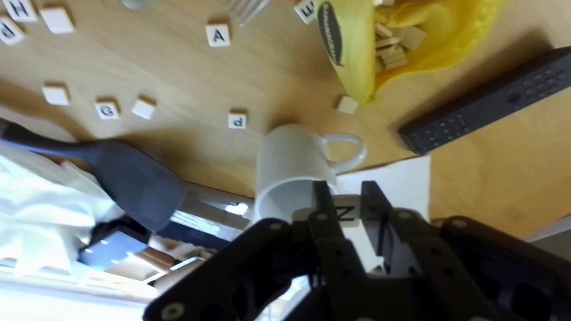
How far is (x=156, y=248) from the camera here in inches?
20.10

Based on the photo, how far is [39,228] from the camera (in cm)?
40.4

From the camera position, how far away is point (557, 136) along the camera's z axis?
1.333 feet

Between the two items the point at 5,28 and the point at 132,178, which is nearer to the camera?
the point at 5,28

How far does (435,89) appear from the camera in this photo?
34.8cm

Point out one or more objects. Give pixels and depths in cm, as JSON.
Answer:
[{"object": "yellow pouch", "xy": [357, 49], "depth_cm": 26.4}, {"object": "plain white mug", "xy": [287, 154], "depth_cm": 31.2}]

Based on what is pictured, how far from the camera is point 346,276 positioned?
0.09 m

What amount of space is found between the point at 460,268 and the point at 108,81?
0.33 metres

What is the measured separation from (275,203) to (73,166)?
9.54 inches

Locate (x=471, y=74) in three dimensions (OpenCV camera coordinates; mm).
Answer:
(190, -91, 338)

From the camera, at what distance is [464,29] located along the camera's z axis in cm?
27.5

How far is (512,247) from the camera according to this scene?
0.347 feet

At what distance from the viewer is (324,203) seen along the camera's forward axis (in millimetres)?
142

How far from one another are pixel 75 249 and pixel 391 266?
458mm

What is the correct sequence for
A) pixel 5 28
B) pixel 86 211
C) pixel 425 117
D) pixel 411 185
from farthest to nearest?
pixel 411 185 → pixel 86 211 → pixel 425 117 → pixel 5 28

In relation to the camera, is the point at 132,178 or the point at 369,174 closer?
the point at 132,178

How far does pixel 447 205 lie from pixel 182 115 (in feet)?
1.29

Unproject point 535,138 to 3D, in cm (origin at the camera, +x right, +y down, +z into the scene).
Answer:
(30.7, -3.0, 40.6)
